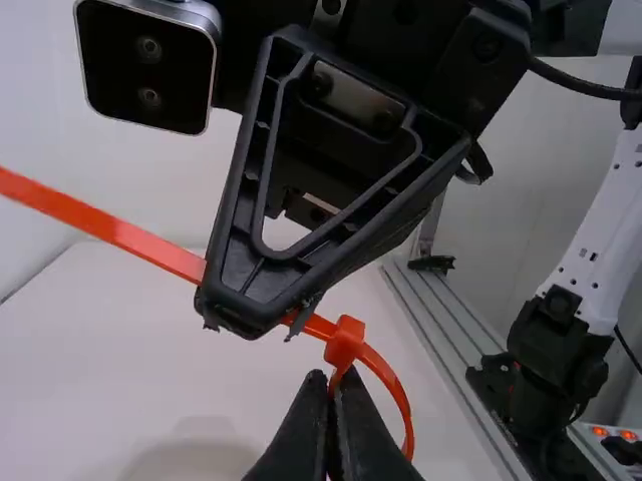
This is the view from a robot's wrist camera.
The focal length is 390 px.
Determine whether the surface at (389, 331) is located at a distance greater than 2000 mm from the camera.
No
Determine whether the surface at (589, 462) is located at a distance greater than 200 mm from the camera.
Yes
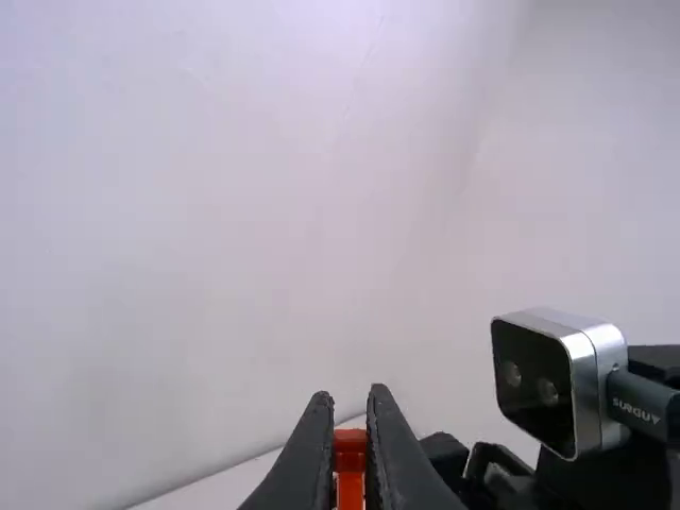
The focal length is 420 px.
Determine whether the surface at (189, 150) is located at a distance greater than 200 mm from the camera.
Yes
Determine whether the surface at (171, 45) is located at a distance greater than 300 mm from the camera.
Yes
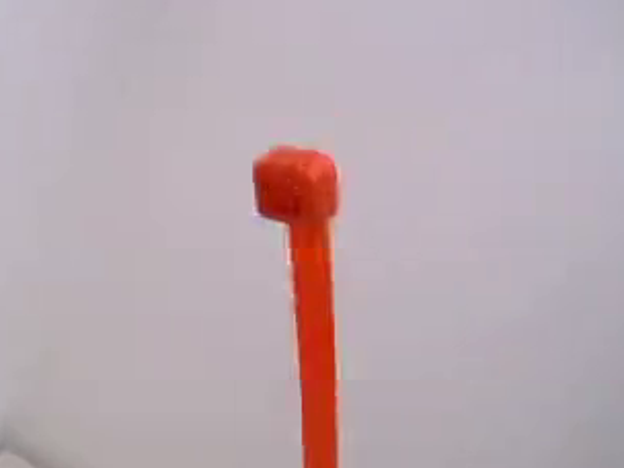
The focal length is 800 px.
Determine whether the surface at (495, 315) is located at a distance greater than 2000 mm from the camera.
No
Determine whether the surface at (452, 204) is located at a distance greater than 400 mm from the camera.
Yes
